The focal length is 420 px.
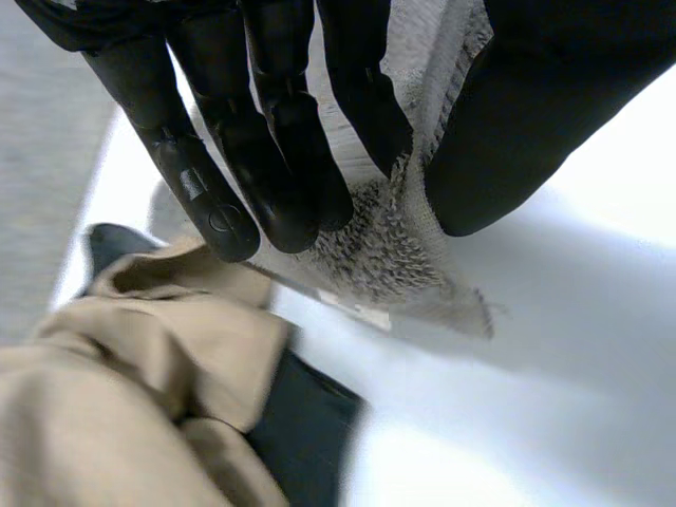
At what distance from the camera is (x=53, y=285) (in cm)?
61.1
